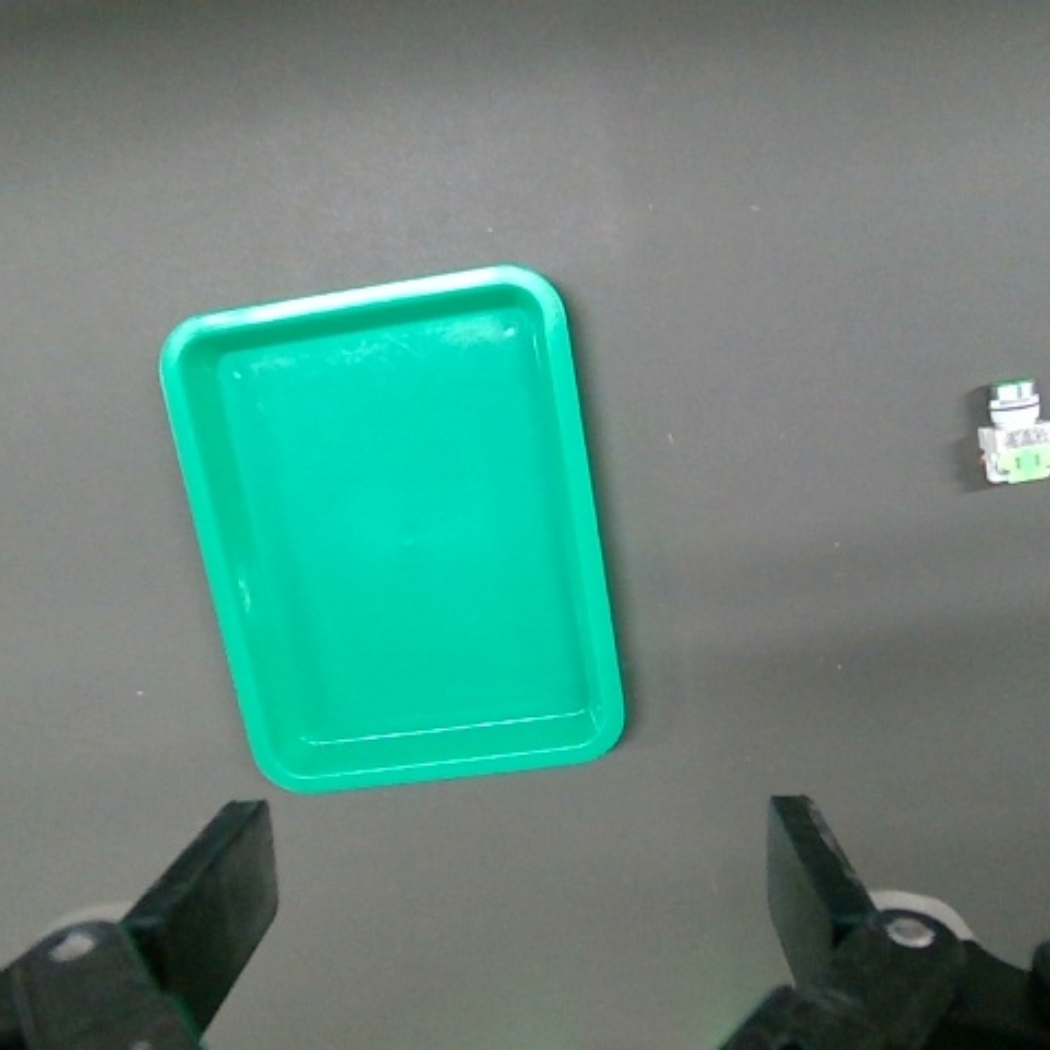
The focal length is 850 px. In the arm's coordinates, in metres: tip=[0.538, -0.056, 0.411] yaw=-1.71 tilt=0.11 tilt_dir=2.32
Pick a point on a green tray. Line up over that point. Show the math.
Green tray: pixel (383, 442)
Where the gripper would land: (605, 519)
Offset right in the picture ≈ -0.148 m
Offset up in the picture ≈ 0.054 m
Picture right, in the arm's axes = (cos(yaw), sin(yaw)) = (cos(-1.71), sin(-1.71)) = (-0.139, -0.990)
Picture up, in the arm's axes = (-sin(yaw), cos(yaw)) = (0.990, -0.139)
Move = offset right * picture right + offset up * picture up = -0.148 * (-0.139, -0.990) + 0.054 * (0.990, -0.139) = (0.074, 0.139) m
Goal = tip + move = (0.538, -0.056) + (0.074, 0.139) = (0.612, 0.083) m
Distance to move = sqrt(0.074^2 + 0.139^2) = 0.157 m
Lined up before moving (within 0.02 m)? 0.157 >= 0.02, so no
